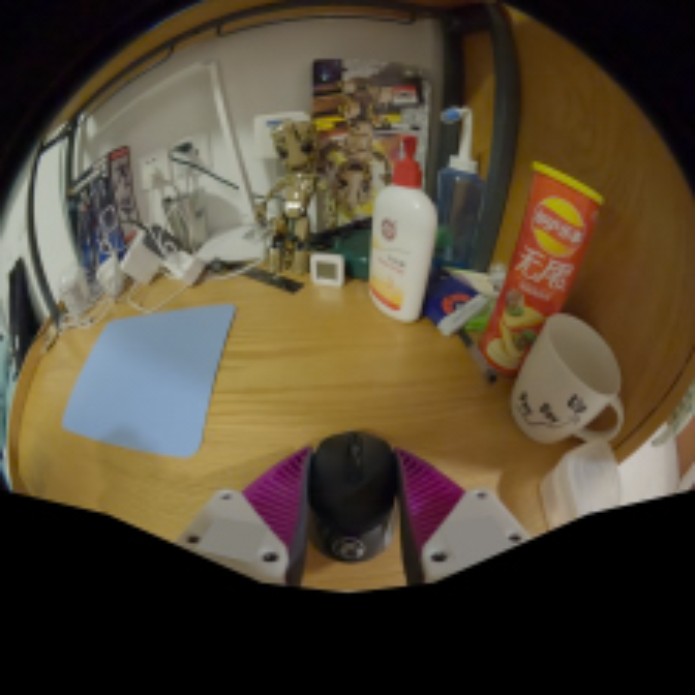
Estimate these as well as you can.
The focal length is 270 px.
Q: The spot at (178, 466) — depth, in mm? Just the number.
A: 181
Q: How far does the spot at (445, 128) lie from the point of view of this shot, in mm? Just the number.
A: 327
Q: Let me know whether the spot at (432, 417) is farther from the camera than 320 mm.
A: No.
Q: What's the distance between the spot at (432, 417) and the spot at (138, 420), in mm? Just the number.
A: 290
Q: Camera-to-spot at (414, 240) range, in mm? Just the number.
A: 234
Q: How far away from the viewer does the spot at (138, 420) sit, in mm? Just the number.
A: 206
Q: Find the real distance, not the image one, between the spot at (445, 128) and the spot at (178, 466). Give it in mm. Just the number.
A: 590
